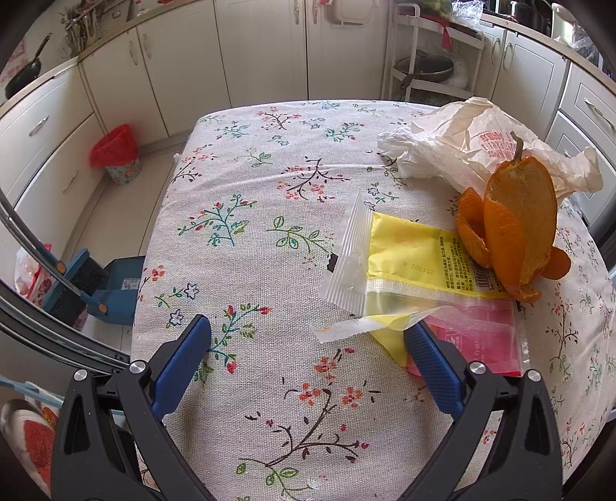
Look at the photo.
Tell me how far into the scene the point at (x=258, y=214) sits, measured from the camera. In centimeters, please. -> 16 cm
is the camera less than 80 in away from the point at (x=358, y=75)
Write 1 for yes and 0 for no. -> 1
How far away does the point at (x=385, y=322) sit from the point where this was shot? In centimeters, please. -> 10 cm
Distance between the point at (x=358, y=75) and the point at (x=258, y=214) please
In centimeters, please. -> 110 cm
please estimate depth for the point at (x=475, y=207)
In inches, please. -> 5 in
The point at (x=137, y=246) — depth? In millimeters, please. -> 690 mm
